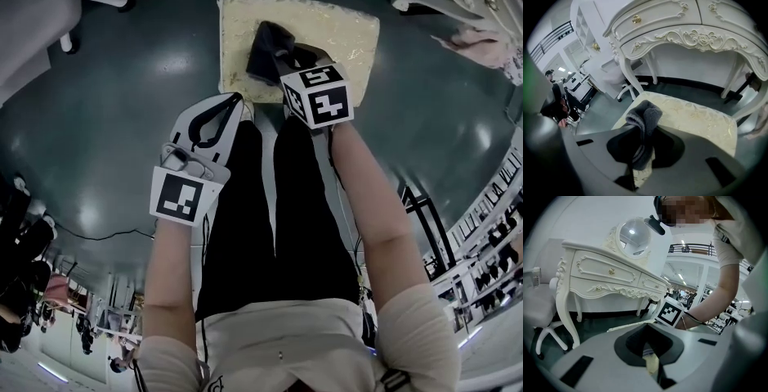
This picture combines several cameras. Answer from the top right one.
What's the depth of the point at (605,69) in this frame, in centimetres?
71.2 centimetres
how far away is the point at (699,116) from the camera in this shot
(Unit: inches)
3.8 inches
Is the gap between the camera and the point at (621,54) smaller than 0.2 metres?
no
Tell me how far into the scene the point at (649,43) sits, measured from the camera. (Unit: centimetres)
18.0 centimetres
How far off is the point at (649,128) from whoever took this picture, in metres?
0.087 metres
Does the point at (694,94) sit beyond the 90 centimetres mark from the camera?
no
